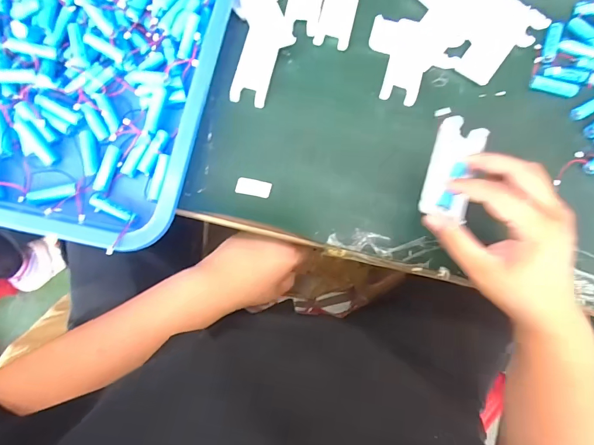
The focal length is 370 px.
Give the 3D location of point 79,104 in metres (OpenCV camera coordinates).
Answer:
(-0.228, -0.123, 0.392)

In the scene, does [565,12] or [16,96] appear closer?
[16,96]

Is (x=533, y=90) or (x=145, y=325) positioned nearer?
(x=145, y=325)

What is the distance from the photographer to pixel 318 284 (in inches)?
31.73

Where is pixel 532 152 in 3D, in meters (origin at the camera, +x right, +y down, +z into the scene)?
(0.271, -0.080, 0.429)

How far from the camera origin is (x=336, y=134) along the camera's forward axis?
42.3cm

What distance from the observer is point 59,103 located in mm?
389

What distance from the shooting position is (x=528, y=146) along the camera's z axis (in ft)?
1.412

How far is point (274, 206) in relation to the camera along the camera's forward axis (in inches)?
15.71

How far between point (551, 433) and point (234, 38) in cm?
49.3

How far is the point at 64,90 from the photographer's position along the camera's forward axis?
0.395 m

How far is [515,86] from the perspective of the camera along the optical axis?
441 millimetres

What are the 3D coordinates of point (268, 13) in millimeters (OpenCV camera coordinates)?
(-34, -244, 435)

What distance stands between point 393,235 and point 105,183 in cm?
30.7

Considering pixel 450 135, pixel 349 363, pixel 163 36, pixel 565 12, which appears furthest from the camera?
pixel 565 12

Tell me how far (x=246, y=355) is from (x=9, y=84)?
0.366 meters

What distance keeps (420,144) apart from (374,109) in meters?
0.066

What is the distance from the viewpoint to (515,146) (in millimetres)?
430

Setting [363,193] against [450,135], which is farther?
[363,193]

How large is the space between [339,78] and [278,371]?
1.058 feet

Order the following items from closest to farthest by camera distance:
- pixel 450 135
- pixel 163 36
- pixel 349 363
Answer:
pixel 349 363 < pixel 450 135 < pixel 163 36

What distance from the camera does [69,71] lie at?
401 millimetres

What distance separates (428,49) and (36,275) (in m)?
1.145
